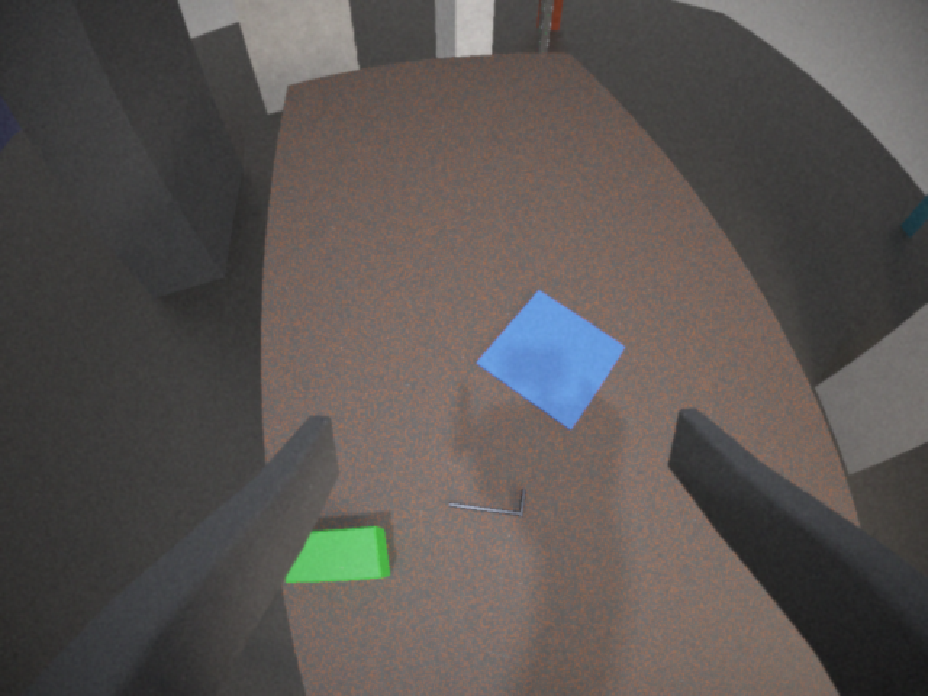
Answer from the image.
The hex key at [492, 509] - up or down from the gripper's centerline in the wrist image? Tell me briefly.
Looks like down.
How far forward of the tool tip is the spot at [586, 351], along the tool axis, in centimeters? Tell me briefly.
28.8 cm from the fingertips.
Is the target, the tile at [553, 358], left or right of where the fingers are? Tell me briefly.
Going by the photo, right.
The gripper should point straight at the block at [342, 556]. How far must it move in each in-plane direction, in centimeters? Reply in plain English.
10.0 cm to the left and 16.7 cm down in the gripper frame.
how far ahead of the gripper tips is the tile at [553, 358] along its axis
Report lengths in centimeters. Tell me briefly.
28.2 cm.
Shift needed to aim at the spot at [689, 570], excluding any forward motion, in centimeters? Answer in a sentence.
Move the gripper 18.5 cm to the right and 21.8 cm down.
Must the end effector translate rightward to align with the spot at [586, 351]?
Yes.
Q: Based on the wrist camera image, which vertical direction must the end effector shift to point directly at the spot at [659, 654]? Answer in a sentence.
Shift down, then it points at the spot at [659, 654].
